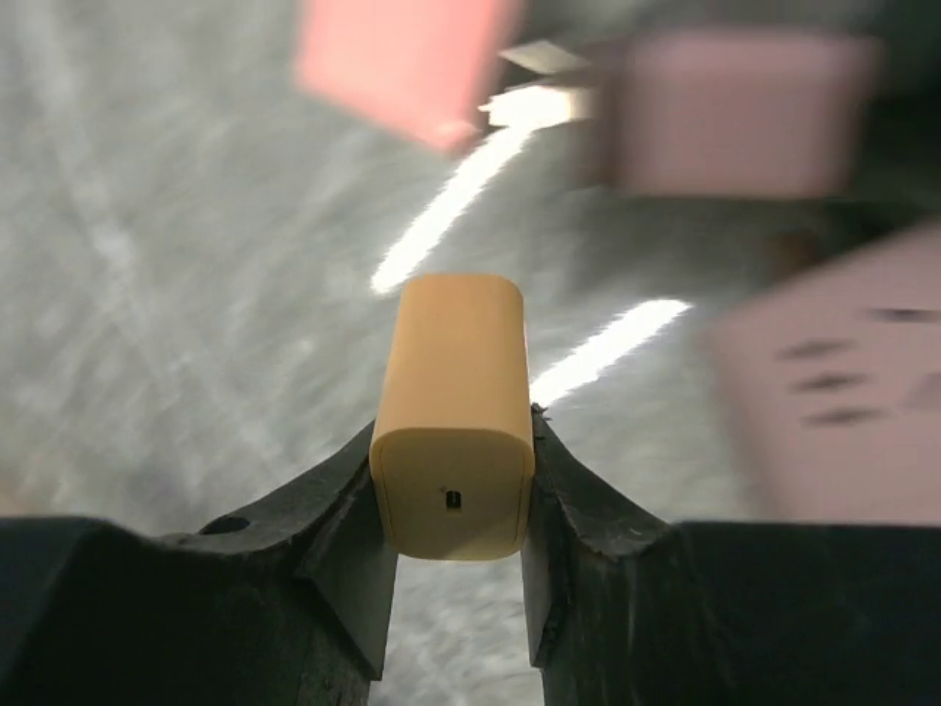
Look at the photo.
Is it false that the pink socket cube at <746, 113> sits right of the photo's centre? no
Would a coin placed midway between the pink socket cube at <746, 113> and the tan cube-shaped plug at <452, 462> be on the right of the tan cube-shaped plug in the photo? yes
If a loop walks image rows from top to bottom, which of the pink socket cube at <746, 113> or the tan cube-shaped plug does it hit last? the tan cube-shaped plug
